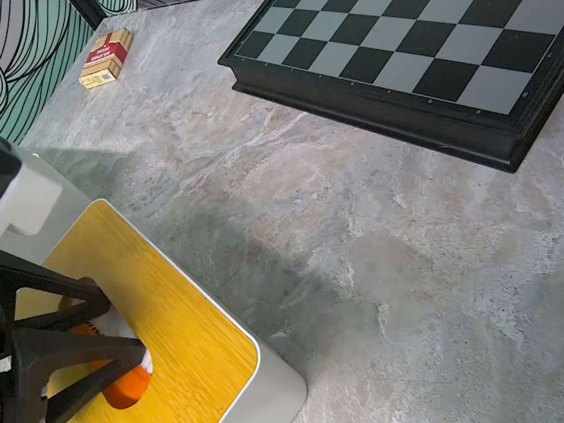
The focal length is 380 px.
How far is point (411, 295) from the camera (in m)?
0.268
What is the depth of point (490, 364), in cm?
23.3
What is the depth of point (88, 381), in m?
0.231
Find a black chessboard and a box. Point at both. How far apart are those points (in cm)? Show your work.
Black chessboard: pixel (432, 51), depth ≈ 30.0 cm
Box: pixel (102, 67), depth ≈ 57.7 cm
Gap in the image plane ≈ 39.1 cm
Depth gap = 57.7 − 30.0 = 27.7 cm
Total distance = √(gap in the image plane² + depth gap²) = √(39.1² + 27.7²) = 47.9 cm
